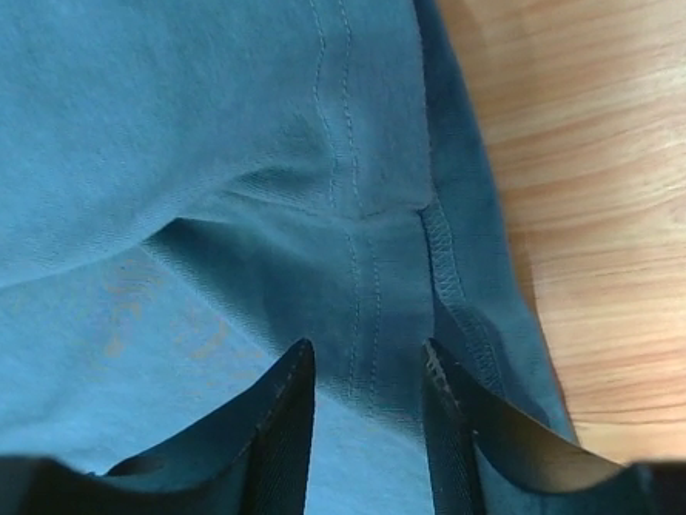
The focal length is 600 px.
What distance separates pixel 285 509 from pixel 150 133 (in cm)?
10.2

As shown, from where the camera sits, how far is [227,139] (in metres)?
0.145

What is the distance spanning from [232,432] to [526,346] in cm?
9.7

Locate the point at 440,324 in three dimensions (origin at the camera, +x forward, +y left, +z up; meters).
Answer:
(0.160, -0.026, -0.018)

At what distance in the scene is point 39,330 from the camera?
235 millimetres

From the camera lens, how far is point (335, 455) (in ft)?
0.693

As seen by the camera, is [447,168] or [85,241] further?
[85,241]

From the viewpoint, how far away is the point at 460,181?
5.50 inches

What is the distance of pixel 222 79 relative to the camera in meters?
0.141

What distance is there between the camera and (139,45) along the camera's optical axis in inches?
5.74

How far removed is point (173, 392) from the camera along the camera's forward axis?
0.226m

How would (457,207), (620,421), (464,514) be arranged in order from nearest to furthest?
(464,514), (457,207), (620,421)

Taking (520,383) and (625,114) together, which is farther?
(520,383)

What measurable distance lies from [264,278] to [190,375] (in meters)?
0.064

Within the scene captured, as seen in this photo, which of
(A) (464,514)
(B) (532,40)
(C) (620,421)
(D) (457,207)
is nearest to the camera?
(A) (464,514)

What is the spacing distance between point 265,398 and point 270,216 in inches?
2.79

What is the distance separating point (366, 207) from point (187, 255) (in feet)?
0.213

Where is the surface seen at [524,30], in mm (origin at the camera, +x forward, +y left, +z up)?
(121, -37, 47)

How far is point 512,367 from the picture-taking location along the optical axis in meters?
0.162

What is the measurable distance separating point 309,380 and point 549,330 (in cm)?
7.1

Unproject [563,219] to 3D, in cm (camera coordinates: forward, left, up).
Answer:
(13.9, -5.2, 0.9)

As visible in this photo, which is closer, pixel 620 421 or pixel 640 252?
pixel 640 252

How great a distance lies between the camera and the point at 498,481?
0.200 ft
